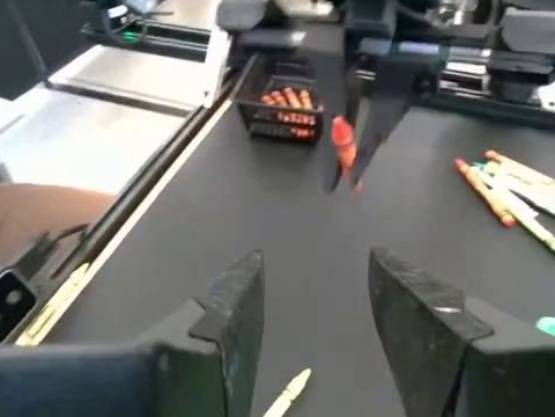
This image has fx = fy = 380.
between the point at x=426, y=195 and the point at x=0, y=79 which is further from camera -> Farther: the point at x=0, y=79
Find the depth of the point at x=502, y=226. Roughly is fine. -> Somewhere near 0.35 meters.
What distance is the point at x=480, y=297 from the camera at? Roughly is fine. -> About 0.30 meters.
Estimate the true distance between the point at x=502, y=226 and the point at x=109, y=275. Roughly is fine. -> Somewhere around 0.35 meters.
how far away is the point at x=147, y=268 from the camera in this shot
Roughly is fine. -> The point at x=147, y=268 sits about 0.32 meters away.
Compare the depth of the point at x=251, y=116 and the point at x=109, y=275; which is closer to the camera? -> The point at x=109, y=275, I think.
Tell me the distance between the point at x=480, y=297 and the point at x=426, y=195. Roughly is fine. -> Straight line: 0.12 meters.
